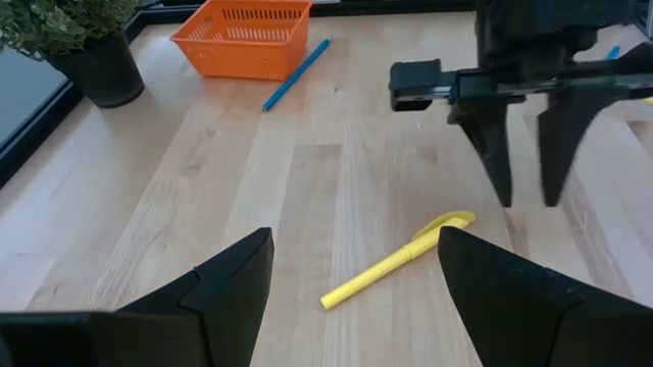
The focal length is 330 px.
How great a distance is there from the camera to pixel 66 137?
38.6cm

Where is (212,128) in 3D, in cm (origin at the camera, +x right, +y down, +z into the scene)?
(-13.1, -6.5, 37.2)

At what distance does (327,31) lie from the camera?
0.489 metres

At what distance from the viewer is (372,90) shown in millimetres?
392

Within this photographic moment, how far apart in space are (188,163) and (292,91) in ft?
0.496

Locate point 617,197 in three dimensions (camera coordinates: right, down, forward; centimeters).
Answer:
(24.2, 0.9, 27.3)

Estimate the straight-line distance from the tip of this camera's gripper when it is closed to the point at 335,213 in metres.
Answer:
0.179

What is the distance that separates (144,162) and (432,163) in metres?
0.296

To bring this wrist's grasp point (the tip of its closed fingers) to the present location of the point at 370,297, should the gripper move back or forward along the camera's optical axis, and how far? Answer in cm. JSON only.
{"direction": "forward", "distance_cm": 13.0}

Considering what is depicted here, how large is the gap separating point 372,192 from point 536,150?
6.44 inches

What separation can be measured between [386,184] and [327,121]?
0.106 metres

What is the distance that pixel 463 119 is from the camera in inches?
9.84

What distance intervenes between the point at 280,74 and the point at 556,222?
33.1cm

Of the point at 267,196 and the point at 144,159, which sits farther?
the point at 144,159

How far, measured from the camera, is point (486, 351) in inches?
3.22

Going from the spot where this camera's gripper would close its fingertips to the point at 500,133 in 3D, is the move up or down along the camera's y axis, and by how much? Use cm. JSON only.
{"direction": "up", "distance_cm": 5.5}

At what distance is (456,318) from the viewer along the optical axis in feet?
0.739

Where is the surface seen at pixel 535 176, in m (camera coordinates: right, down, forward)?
(0.185, -0.009, 0.294)

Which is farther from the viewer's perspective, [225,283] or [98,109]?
[98,109]

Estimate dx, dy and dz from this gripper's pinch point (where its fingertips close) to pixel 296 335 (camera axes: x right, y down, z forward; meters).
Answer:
(-0.033, 0.084, 0.118)

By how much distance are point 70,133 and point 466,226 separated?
0.447 m

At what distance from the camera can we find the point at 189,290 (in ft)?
0.212

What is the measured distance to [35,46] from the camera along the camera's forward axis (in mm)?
307

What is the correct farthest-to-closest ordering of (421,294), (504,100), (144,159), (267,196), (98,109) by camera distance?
(98,109) > (144,159) > (267,196) > (421,294) > (504,100)

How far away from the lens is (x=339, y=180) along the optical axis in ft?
1.017

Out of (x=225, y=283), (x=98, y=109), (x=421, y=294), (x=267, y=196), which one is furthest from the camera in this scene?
(x=98, y=109)

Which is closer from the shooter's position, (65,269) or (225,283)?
(225,283)
